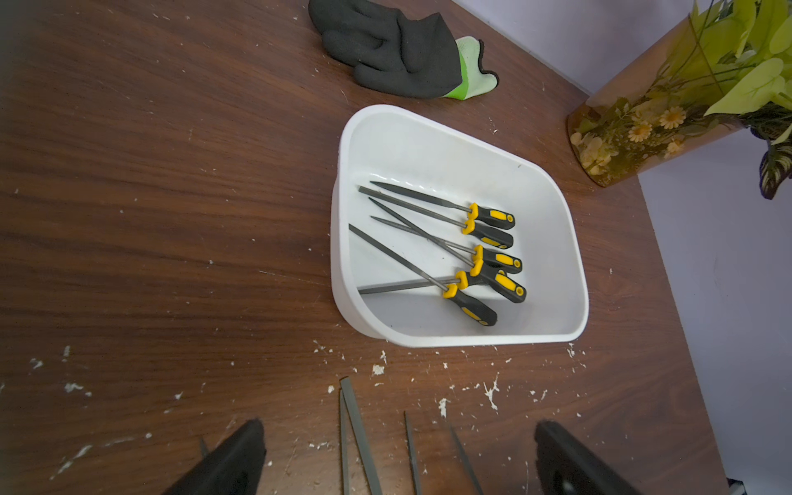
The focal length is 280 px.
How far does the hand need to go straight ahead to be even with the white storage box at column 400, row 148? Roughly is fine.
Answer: 7 inches
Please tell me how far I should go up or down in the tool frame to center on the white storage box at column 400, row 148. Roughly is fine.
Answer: up 3 inches
